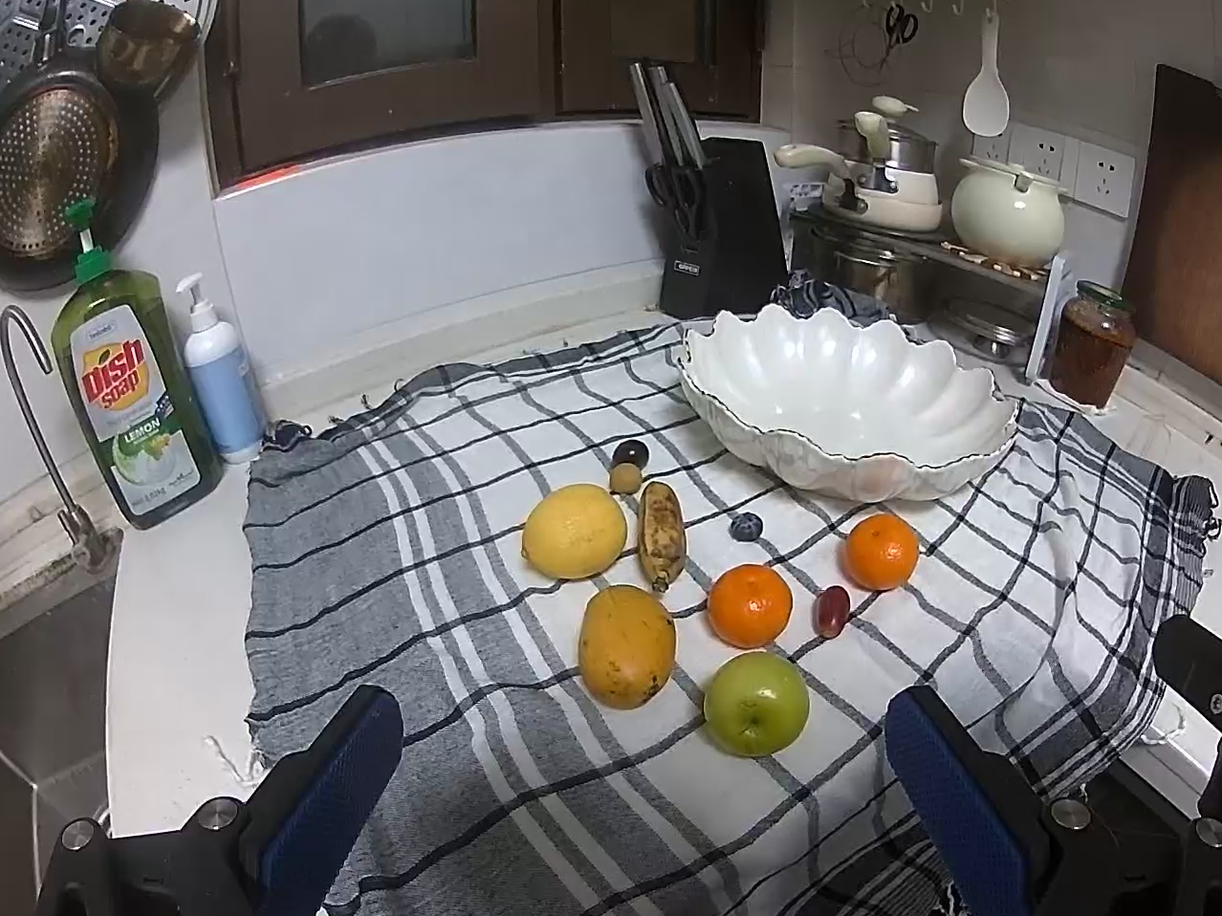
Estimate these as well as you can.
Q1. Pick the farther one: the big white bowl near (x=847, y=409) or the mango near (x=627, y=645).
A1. Of the two, the big white bowl near (x=847, y=409) and the mango near (x=627, y=645), the farther is the big white bowl.

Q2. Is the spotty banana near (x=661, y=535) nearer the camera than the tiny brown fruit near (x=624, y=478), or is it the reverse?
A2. Between the spotty banana near (x=661, y=535) and the tiny brown fruit near (x=624, y=478), the one closer to the camera is the spotty banana.

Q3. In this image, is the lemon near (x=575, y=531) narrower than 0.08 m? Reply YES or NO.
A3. YES

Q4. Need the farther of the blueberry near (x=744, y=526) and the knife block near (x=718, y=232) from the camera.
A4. Ranking the blueberry near (x=744, y=526) and the knife block near (x=718, y=232) by depth, the farther comes out as the knife block.

